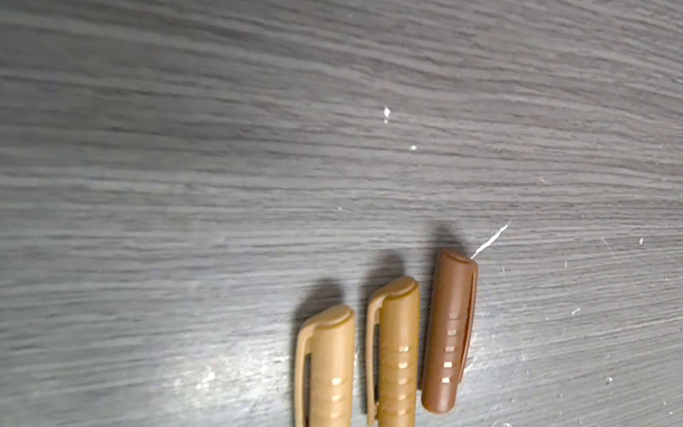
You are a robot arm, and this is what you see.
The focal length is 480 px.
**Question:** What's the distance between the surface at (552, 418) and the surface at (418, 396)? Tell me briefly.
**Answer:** Best guess: 0.079 m.

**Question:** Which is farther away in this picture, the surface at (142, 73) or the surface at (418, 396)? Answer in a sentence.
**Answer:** The surface at (418, 396) is farther.

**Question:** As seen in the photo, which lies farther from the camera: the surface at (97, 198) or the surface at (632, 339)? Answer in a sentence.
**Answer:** That's the surface at (632, 339).

